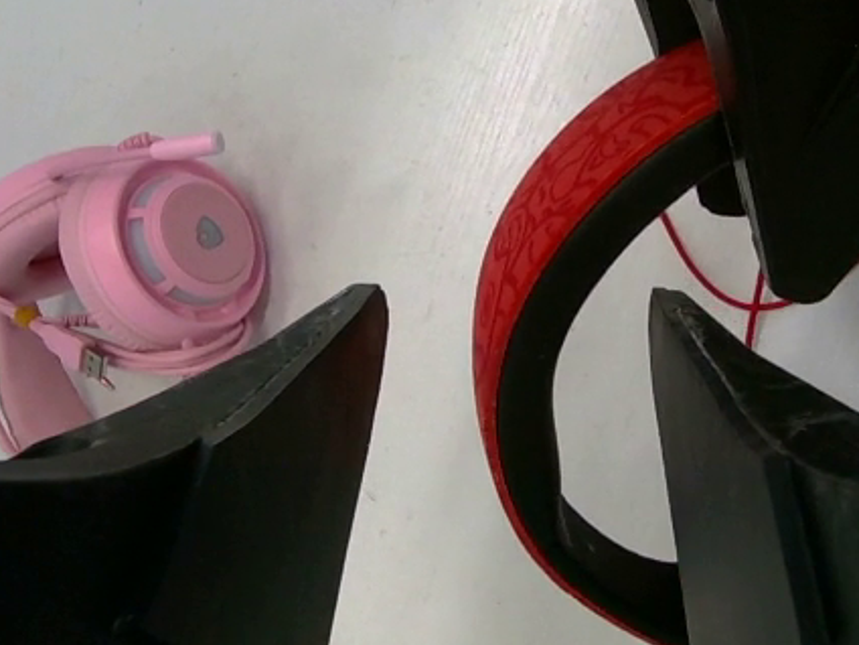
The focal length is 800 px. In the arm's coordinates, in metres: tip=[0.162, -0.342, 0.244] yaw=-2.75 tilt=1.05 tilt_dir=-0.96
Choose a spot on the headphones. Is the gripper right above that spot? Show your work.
Headphones: pixel (136, 228)
Going straight down, the gripper lands at: (521, 306)
Error right in the picture ~ -0.258 m
Error up in the picture ~ 0.039 m
Picture right, in the arm's axes = (cos(yaw), sin(yaw)) = (cos(-2.75), sin(-2.75)) = (-0.924, -0.382)
Picture up, in the arm's axes = (-sin(yaw), cos(yaw)) = (0.382, -0.924)
Move = error right * picture right + error up * picture up = -0.258 * (-0.924, -0.382) + 0.039 * (0.382, -0.924) = (0.253, 0.063) m
Goal = tip + move = (0.162, -0.342) + (0.253, 0.063) = (0.415, -0.279) m
Distance to move = sqrt(0.253**2 + 0.063**2) = 0.261 m
Lined up (within 0.02 m)? 0.261 >= 0.02, so no
